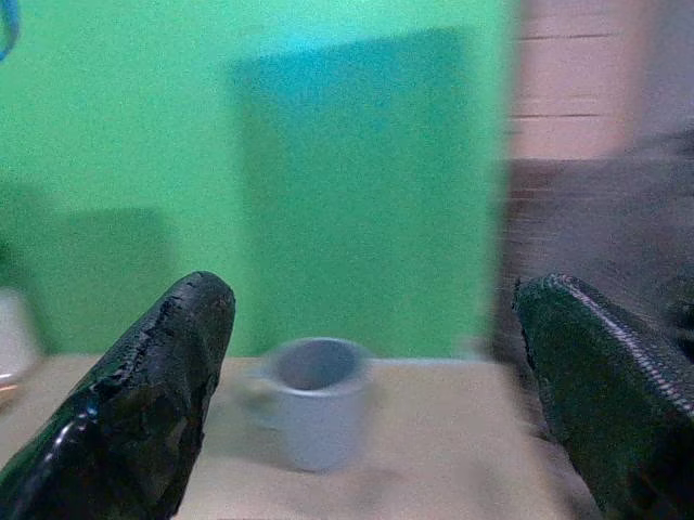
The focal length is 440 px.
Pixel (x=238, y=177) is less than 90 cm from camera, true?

Yes

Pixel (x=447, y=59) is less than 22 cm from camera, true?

No

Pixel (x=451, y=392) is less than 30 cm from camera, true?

No

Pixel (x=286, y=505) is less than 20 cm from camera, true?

No

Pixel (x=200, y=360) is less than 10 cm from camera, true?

Yes

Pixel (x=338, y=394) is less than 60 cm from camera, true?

Yes

